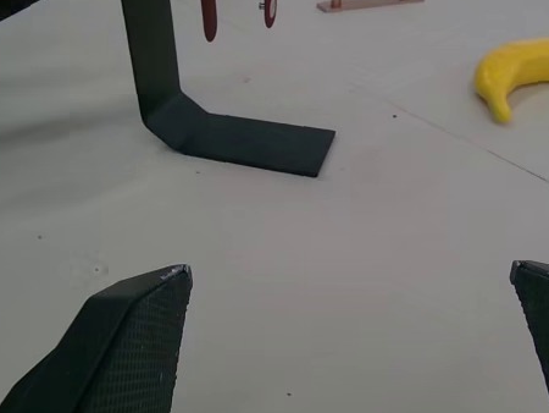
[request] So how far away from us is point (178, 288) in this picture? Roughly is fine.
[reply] 10 cm
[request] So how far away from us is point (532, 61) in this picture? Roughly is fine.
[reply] 37 cm
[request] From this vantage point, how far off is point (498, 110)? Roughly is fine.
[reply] 34 cm
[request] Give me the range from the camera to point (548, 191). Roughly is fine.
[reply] 27 cm
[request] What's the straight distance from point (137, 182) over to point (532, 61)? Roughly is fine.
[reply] 31 cm
